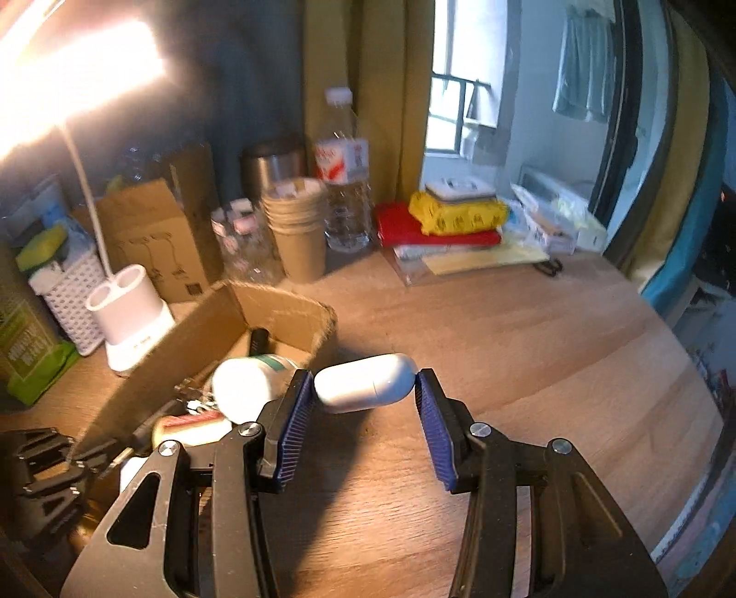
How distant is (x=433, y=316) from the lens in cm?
31.1

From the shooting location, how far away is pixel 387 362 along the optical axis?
0.110 meters

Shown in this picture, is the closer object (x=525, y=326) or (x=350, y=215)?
(x=525, y=326)

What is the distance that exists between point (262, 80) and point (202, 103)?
0.276 feet

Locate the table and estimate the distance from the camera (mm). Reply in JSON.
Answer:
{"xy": [529, 350], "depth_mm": 268}

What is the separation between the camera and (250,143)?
32.1 cm

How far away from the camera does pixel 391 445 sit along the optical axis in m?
0.204

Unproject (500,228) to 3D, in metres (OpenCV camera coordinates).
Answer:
(0.211, -0.112, 0.394)

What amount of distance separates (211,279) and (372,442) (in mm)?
274

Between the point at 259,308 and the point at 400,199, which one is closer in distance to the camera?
the point at 259,308

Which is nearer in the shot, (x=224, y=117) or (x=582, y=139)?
(x=224, y=117)

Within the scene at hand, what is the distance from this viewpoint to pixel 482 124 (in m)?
1.694

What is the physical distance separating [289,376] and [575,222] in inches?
20.48

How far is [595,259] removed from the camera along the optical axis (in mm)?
398

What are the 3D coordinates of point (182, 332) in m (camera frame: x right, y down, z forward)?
(-0.157, 0.027, 0.209)

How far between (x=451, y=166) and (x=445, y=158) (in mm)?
83

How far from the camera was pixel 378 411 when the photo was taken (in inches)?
8.94

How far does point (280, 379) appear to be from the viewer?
166mm
